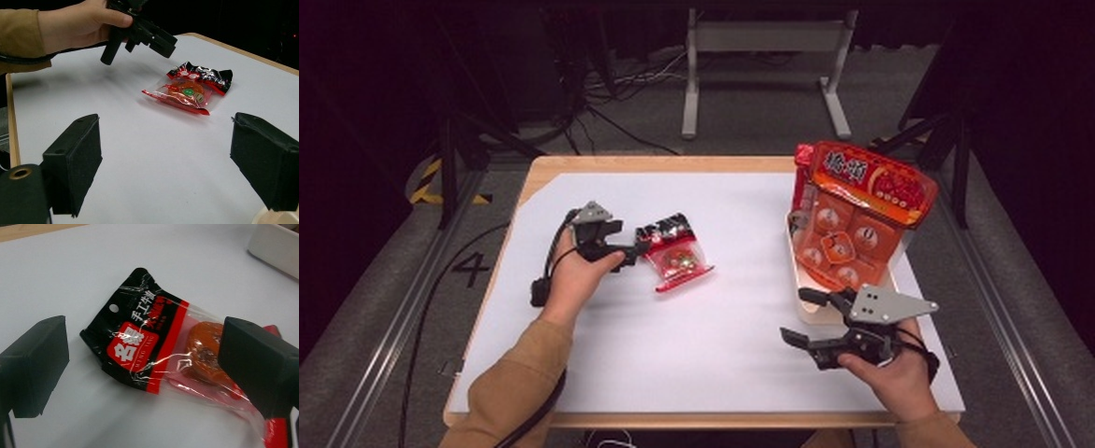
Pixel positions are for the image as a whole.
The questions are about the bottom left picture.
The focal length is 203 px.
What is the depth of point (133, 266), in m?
0.240
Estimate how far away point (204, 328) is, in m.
0.167
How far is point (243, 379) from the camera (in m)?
0.085
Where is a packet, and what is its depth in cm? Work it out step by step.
Position in the image: (151, 355)
Edge pixels: (104, 306), (288, 431)
Size in pixels = √((288 - 104)² + (431 - 306)²) = 222 px
Actual size ≈ 15.3 cm
Depth = focal length · actual size / size in pixels = 203 · 15.3 / 222 = 14.0 cm
